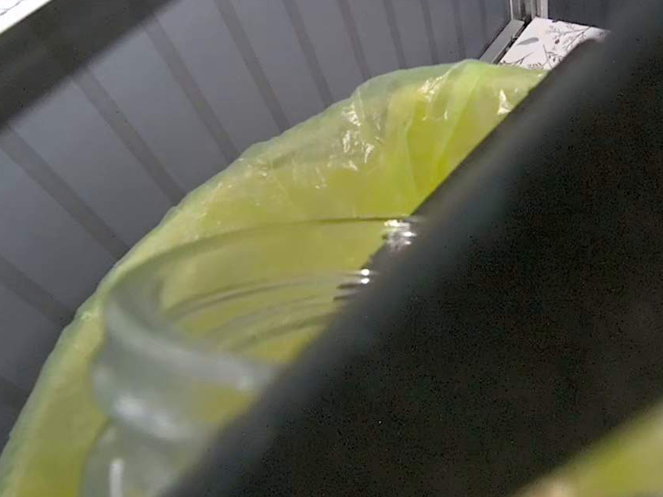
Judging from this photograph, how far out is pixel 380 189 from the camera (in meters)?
0.220

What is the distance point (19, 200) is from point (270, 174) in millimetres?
225

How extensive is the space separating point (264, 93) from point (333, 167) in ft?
0.902

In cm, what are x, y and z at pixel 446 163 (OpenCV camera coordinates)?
(4.9, -3.3, 21.2)

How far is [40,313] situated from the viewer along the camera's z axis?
1.347ft

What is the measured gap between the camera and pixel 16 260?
1.268 feet

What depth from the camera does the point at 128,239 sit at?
0.436 metres

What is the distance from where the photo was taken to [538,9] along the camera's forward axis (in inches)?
27.92

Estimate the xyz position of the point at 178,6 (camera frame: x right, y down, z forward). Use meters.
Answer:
(-0.105, -0.163, 0.395)

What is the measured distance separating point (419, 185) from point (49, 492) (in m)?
0.157

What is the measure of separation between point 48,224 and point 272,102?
196 mm

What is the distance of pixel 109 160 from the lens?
15.87 inches

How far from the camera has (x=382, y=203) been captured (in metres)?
0.220

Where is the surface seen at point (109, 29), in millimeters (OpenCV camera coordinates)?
(-141, -136, 371)

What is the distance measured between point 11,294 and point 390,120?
11.92 inches

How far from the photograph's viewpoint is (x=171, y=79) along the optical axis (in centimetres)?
41.2

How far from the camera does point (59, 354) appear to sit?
0.197m
